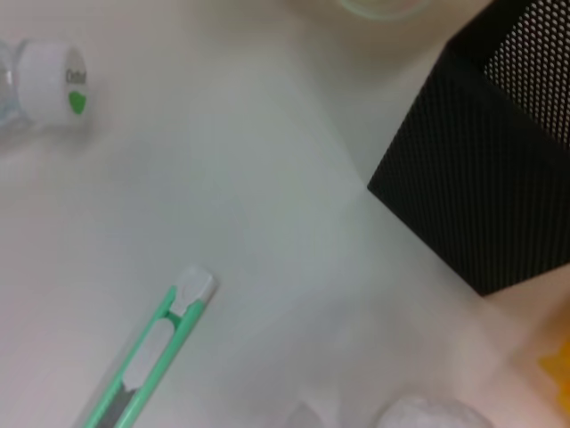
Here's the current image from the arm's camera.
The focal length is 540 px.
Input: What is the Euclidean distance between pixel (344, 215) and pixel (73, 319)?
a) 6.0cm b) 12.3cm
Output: b) 12.3cm
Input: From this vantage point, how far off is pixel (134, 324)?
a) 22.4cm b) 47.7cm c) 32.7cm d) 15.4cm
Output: a) 22.4cm
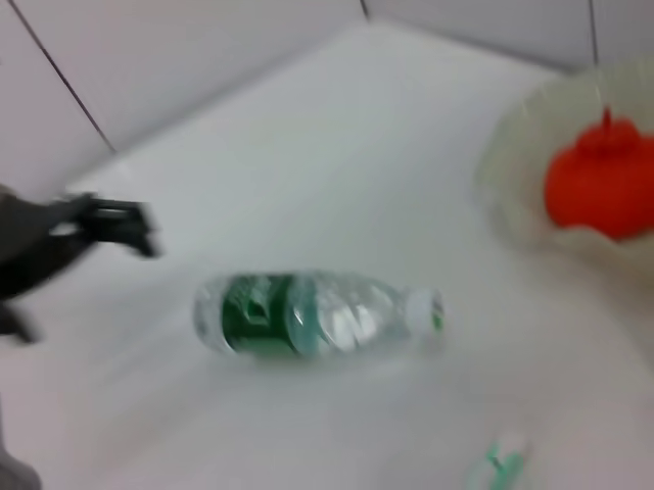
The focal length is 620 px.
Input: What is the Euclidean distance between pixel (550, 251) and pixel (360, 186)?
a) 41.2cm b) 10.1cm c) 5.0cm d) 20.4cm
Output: d) 20.4cm
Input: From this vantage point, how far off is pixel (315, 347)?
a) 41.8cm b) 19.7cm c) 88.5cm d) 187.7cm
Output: a) 41.8cm
